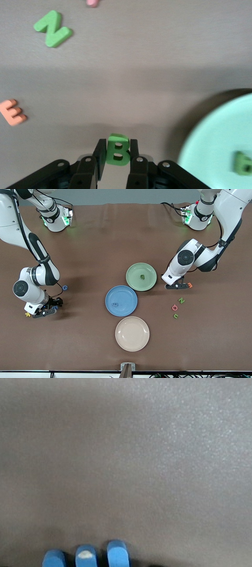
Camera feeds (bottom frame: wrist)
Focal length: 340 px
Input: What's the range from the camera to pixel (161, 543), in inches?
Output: around 6.0 in
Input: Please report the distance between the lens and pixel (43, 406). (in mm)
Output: around 139 mm
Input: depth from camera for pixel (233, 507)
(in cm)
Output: around 15.2 cm
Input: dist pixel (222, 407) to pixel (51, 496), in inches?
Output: around 3.2 in
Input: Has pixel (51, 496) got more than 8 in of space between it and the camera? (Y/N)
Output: N
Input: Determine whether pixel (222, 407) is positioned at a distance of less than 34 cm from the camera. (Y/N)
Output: Y
